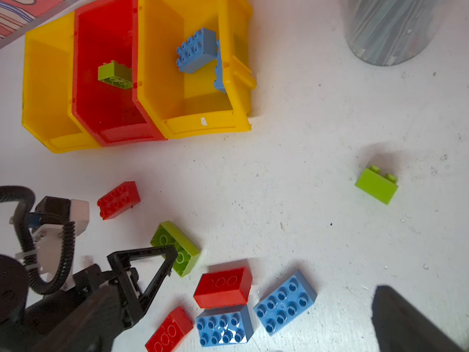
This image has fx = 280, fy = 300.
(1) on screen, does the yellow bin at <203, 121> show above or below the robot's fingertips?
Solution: above
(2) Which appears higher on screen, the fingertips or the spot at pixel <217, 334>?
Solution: the fingertips
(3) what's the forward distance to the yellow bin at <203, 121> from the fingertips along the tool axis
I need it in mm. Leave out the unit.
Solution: 239
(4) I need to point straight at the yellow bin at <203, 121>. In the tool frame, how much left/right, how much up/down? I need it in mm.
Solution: left: 41, then down: 36
